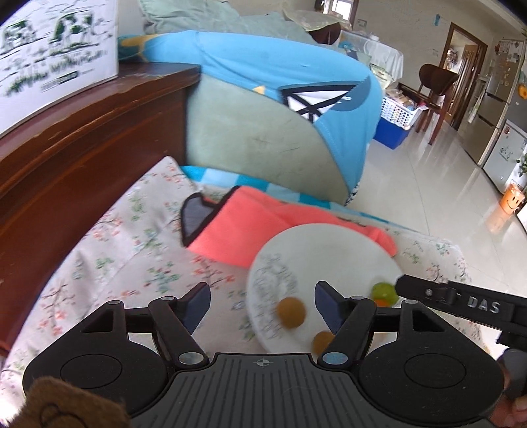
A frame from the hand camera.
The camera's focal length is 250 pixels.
If the brown fruit at [290, 308] rolls and bumps the green fruit at [383, 290], does the green fruit at [383, 290] get pushed left or right as the camera sees it?
Right.

Along the camera's left-right direction, which way would the brown fruit at [290, 308] have to move to get farther from the green fruit at [383, 290]: left or right?
Left.

